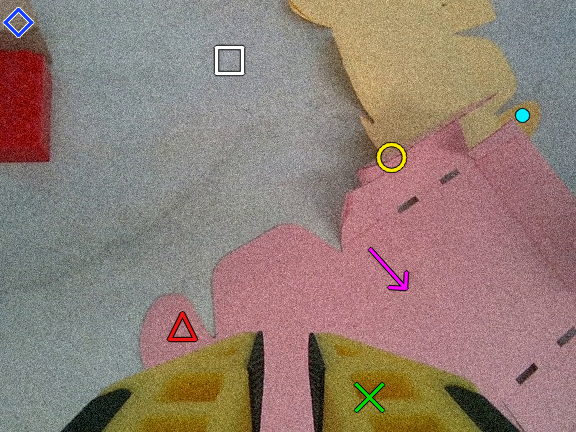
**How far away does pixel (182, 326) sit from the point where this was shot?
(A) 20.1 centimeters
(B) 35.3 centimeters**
A

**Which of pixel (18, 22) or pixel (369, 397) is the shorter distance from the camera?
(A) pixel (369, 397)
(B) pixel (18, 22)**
A

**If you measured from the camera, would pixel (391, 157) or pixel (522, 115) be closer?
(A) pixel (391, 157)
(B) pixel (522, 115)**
A

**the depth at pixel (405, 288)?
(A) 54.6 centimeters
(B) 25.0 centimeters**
B

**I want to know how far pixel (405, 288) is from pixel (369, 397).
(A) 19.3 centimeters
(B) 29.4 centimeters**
A

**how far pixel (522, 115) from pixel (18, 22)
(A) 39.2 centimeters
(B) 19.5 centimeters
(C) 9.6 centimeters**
A

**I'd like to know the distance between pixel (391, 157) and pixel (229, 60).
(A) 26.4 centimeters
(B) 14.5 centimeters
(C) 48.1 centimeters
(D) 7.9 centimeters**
B

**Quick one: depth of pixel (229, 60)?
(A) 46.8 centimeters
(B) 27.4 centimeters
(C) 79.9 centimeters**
B

